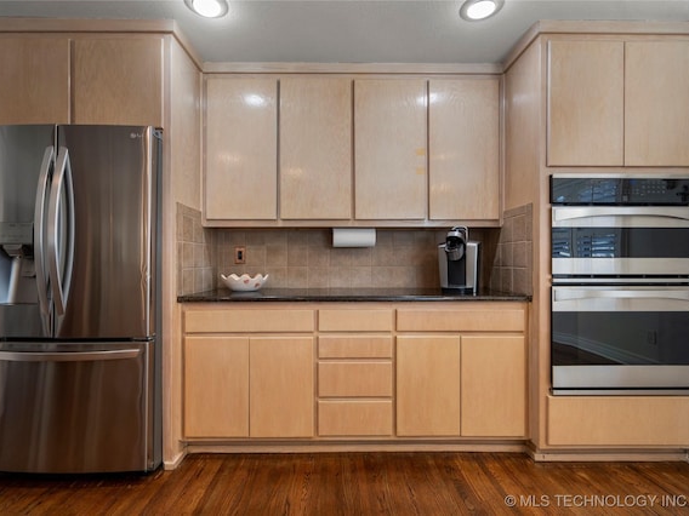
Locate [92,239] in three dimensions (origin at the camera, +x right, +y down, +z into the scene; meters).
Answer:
(-1.25, -0.09, 1.94)

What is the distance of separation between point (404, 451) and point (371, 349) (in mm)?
625

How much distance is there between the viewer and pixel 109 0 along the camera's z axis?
6.43 feet

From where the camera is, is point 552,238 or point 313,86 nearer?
point 552,238

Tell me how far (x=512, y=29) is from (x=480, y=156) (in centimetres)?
72

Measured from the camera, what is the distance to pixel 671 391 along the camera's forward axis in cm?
216

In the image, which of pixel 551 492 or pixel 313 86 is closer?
pixel 551 492

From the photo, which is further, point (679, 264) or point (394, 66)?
point (394, 66)

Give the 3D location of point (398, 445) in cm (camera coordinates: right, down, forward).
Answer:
(31, 108, 230)

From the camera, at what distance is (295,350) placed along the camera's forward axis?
7.33ft

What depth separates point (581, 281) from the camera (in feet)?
7.05

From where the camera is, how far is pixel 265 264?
9.51ft

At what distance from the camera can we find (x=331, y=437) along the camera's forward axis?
7.35 ft

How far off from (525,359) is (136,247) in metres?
2.18

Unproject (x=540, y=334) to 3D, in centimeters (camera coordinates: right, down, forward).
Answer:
(107, 42, 217)

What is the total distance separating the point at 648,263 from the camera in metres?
2.14

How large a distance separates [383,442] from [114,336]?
5.15ft

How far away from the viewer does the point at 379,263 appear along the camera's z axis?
292 centimetres

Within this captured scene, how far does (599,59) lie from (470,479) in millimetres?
2326

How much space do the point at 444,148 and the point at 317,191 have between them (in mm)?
883

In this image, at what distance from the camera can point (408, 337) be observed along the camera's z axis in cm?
225
